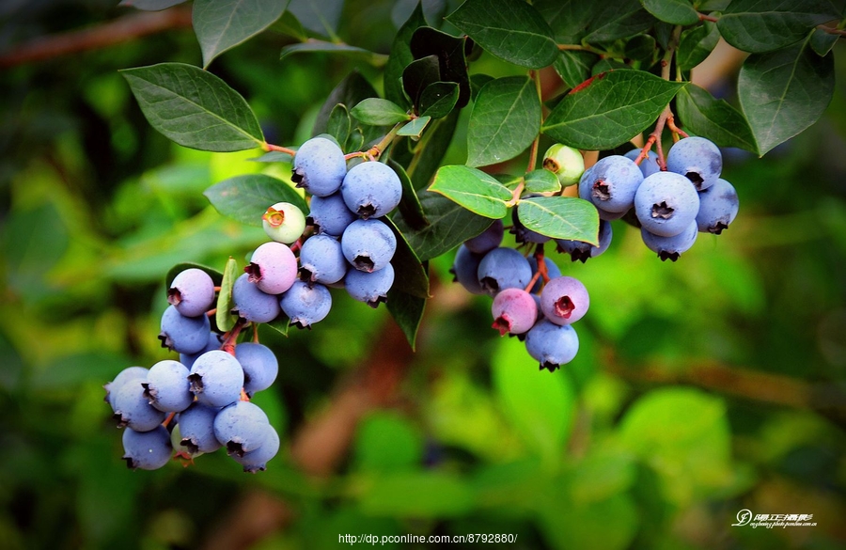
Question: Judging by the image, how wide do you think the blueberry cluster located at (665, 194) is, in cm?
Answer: 3.7 centimeters

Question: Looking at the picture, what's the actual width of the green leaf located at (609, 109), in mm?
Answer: 17 millimeters

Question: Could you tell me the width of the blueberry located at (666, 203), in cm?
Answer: 1.5 centimeters

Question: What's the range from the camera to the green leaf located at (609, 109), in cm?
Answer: 23.0 centimeters

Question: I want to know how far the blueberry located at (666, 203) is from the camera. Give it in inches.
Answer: 8.4 inches

